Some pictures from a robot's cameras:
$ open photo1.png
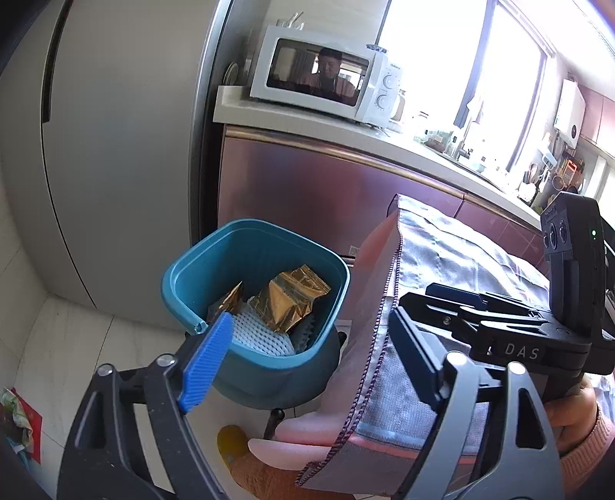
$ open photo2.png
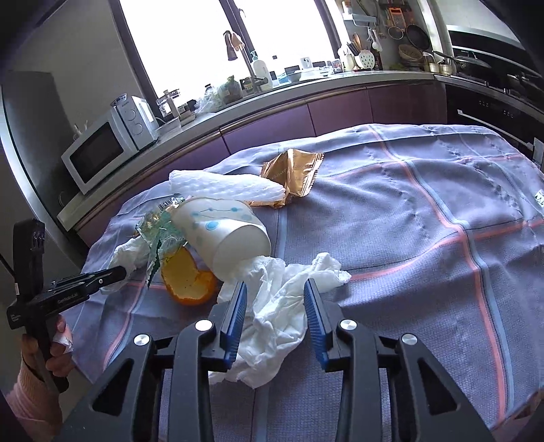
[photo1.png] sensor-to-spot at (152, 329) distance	0.764 m
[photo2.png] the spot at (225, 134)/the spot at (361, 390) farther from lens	The spot at (225, 134)
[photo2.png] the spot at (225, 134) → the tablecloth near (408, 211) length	0.637 m
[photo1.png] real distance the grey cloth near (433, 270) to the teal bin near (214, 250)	0.291 m
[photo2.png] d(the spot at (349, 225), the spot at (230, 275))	0.115 m
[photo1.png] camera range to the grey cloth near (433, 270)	0.268 m
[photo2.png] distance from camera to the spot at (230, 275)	0.149 m
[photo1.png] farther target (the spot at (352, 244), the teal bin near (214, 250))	The spot at (352, 244)
